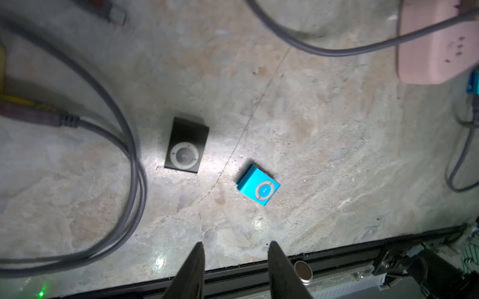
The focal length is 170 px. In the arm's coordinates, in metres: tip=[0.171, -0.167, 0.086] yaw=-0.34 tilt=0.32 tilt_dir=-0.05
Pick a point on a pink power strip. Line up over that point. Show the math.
Pink power strip: at (434, 57)
Where the gripper would land: (212, 177)
Error right in the picture ~ 0.207 m
Error up in the picture ~ 0.101 m
Picture right, in the arm's axes = (cos(yaw), sin(yaw)) = (cos(-0.34), sin(-0.34)) = (0.943, -0.333)
Picture up, in the arm's axes = (-sin(yaw), cos(yaw)) = (0.333, 0.943)
Move = error right * picture right + error up * picture up = 0.207 * (0.943, -0.333) + 0.101 * (0.333, 0.943) = (0.229, 0.026) m
Goal = tip + move = (0.171, -0.167) + (0.229, 0.026) = (0.400, -0.141) m
Distance to move = sqrt(0.229**2 + 0.026**2) = 0.230 m
Already lined up (within 0.02 m)? 0.230 >= 0.02, so no
